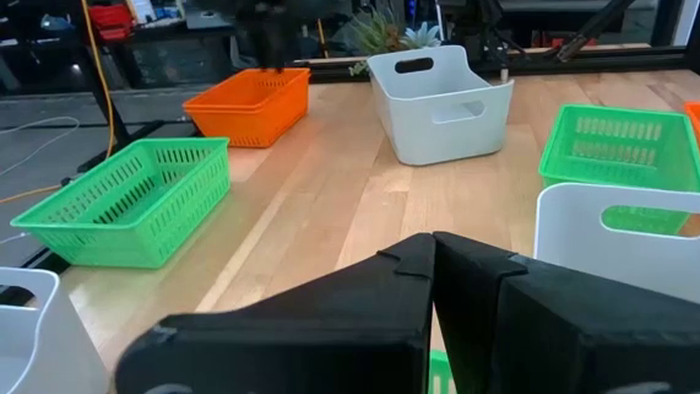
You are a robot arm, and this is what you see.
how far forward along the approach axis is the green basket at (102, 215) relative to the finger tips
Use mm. I'd say 252 millimeters.
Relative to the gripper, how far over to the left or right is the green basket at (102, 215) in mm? It comes to 297 millimeters left.
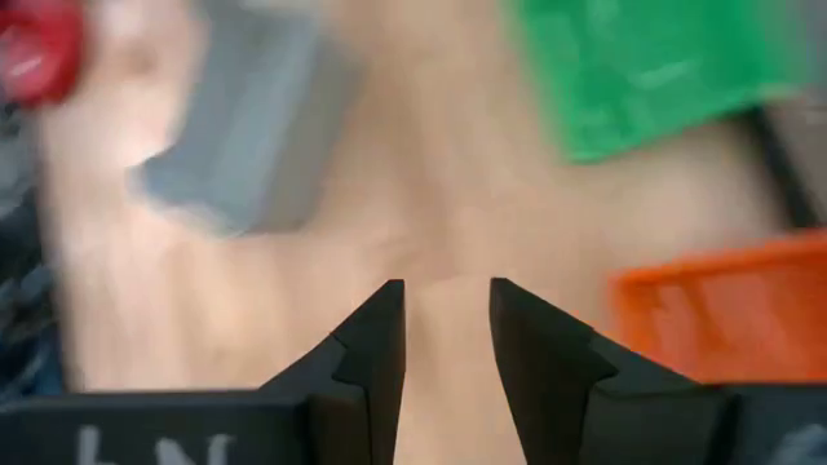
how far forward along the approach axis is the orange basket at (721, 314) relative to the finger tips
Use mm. I'd say 130 millimeters.
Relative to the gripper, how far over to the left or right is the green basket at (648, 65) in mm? It comes to 147 millimeters right.
